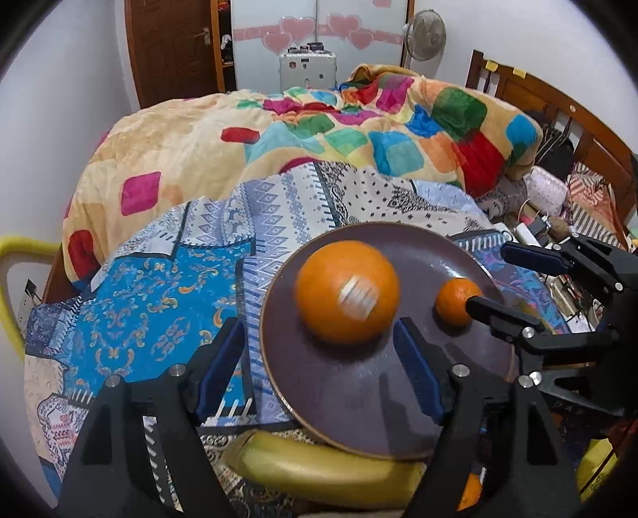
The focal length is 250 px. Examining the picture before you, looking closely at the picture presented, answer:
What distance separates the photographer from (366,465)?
94 mm

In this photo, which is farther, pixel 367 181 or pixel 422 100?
pixel 422 100

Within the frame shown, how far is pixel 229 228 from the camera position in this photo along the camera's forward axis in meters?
0.334

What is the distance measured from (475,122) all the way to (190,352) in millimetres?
698

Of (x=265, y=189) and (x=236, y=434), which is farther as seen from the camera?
(x=265, y=189)

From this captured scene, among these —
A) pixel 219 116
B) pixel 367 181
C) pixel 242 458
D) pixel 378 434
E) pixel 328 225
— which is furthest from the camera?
pixel 219 116

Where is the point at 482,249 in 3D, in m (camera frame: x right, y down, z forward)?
(0.179, -0.008, 0.228)

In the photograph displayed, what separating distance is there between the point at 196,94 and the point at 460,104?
7.663 feet

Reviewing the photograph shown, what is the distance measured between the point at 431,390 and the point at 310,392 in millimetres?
90

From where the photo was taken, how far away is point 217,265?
0.217 metres

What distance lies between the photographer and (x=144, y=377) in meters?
0.142

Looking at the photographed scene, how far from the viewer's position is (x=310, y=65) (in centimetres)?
118.3

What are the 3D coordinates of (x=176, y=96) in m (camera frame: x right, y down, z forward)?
(-1.394, -1.566, 1.696)

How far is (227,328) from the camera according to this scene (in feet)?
0.317

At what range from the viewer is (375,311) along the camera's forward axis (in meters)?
0.135

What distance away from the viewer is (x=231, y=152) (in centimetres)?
40.1

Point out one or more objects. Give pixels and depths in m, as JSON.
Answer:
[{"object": "big orange", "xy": [345, 291], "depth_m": 0.134}, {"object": "dark plate", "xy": [359, 398], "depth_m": 0.138}, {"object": "banana", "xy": [319, 466], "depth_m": 0.093}, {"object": "patterned blue cloth", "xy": [132, 303], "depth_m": 0.179}]

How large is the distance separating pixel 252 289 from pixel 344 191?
209 mm
